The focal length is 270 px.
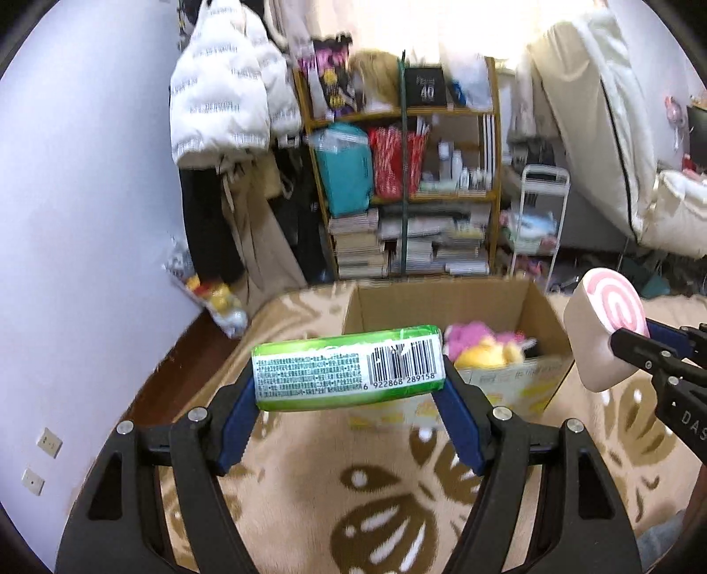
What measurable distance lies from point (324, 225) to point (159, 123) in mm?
858

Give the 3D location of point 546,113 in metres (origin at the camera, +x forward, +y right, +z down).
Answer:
(0.728, 0.814, -0.724)

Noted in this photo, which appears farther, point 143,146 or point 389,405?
point 143,146

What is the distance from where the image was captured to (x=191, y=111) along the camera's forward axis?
48.9 centimetres

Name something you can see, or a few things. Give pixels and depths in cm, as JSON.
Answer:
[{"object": "beige patterned blanket", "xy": [354, 499], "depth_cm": 22.1}, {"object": "cardboard box", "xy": [446, 300], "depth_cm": 33.7}, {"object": "small white trolley", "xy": [537, 221], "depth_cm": 80.0}, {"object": "green packet", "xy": [348, 373], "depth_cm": 9.6}, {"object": "white puffer jacket", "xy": [226, 102], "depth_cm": 52.6}]

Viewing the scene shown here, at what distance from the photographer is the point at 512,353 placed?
0.224 meters

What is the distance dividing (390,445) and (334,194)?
2.787 feet

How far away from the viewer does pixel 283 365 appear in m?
0.096

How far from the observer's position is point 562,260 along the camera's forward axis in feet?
3.774

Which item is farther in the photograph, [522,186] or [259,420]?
[522,186]

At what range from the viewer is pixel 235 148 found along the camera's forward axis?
589 millimetres

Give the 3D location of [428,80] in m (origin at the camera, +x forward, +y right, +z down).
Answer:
(0.693, 0.264, -0.698)

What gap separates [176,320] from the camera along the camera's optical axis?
0.997 meters

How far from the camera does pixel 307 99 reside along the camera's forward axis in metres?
0.774

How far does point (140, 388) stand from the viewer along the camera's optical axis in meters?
0.795

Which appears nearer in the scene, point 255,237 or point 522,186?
point 522,186

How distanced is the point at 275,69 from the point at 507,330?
3.010 ft

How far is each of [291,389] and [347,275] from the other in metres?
1.069
